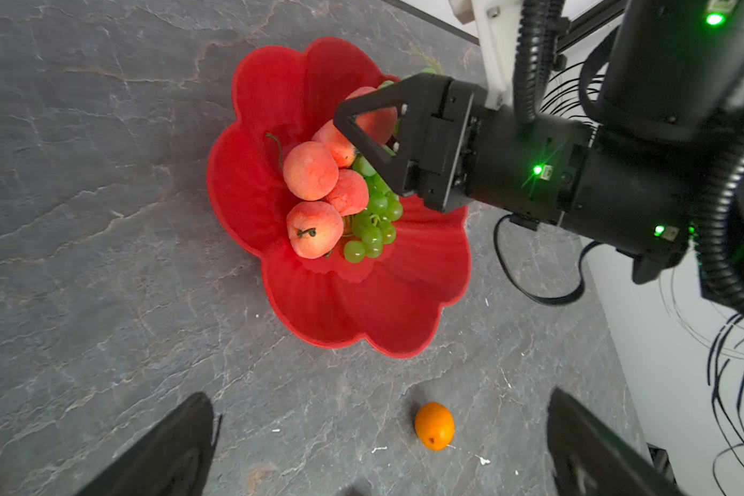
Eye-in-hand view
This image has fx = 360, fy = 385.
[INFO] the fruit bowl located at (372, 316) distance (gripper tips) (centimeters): 20
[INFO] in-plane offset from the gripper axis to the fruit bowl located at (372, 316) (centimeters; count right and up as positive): -1, -12
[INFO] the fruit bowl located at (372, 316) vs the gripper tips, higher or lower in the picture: higher
